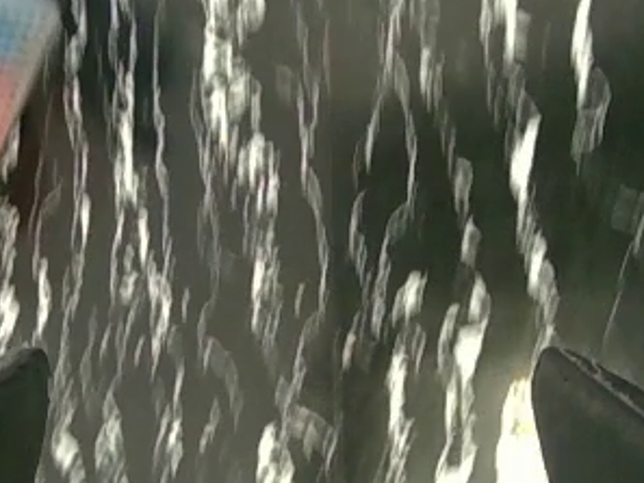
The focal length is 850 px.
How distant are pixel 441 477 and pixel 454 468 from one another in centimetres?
1.0

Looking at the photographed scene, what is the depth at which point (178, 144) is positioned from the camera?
620 mm

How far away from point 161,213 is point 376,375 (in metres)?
0.217

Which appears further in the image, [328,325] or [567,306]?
[328,325]

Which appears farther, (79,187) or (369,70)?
(79,187)

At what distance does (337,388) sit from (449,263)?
109 mm

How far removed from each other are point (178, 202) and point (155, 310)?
0.082m

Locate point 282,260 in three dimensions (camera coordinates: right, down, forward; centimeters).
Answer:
(-2.6, 1.3, 55.6)

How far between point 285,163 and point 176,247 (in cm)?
11.3

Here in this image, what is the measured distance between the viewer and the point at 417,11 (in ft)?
1.665

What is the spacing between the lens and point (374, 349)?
51.0 cm

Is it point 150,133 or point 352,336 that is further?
point 150,133

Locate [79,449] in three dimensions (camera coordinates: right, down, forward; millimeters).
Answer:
(-193, 165, 665)

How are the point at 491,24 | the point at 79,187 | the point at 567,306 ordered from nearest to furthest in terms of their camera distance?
the point at 567,306, the point at 491,24, the point at 79,187

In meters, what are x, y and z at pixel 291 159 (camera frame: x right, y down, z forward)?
(-0.020, -0.054, 0.557)

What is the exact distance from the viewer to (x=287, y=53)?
22.22 inches

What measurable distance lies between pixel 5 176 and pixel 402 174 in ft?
1.346

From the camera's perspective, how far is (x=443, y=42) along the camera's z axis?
49.6 cm

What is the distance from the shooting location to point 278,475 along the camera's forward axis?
547mm

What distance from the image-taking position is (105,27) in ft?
2.226

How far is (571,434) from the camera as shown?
131mm

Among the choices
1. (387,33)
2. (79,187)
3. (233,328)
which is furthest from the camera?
(79,187)

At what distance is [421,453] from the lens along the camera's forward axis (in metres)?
0.486
